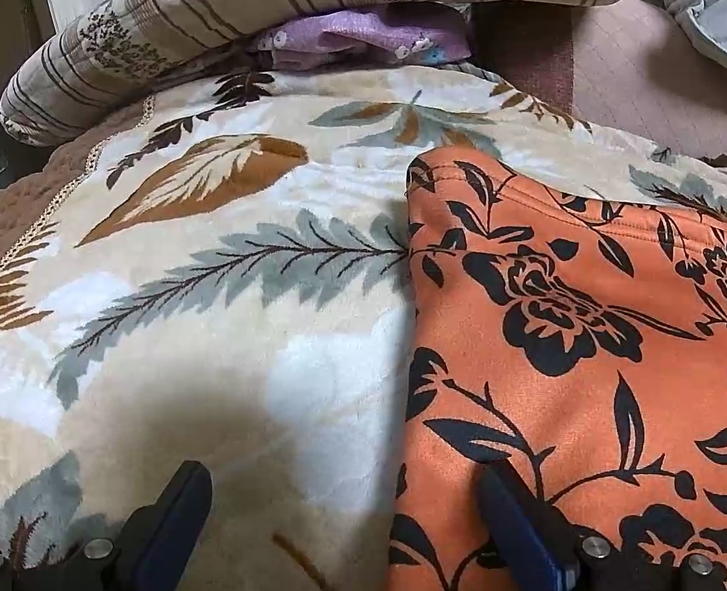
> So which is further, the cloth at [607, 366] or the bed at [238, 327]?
the bed
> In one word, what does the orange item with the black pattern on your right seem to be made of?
Fabric
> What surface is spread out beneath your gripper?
A cream leaf-patterned blanket
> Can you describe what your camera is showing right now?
An orange cloth with black flowers lies on a cream blanket with a leaf pattern, with more bedding behind it and my two gripper fingers at the bottom of the view.
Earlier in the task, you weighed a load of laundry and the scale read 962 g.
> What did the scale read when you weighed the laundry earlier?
962 g
